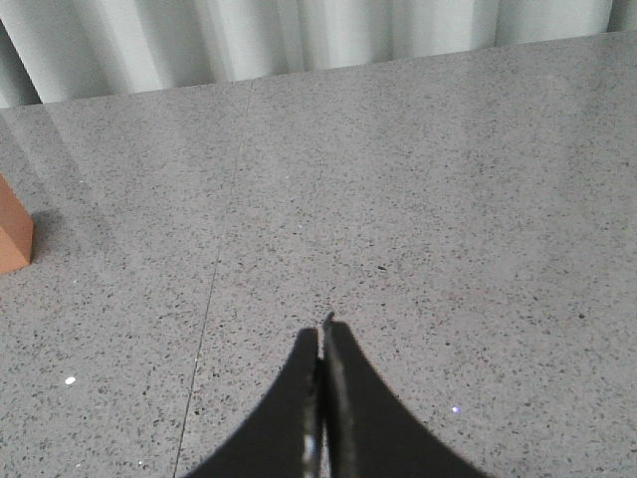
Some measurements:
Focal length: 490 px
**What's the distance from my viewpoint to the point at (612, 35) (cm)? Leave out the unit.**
59.8

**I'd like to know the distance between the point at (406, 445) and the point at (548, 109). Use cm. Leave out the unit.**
49.4

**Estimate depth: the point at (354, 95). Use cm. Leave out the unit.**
56.0

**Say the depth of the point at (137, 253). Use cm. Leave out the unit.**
39.3

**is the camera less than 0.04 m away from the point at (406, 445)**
No.

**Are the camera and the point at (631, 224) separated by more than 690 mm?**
No.

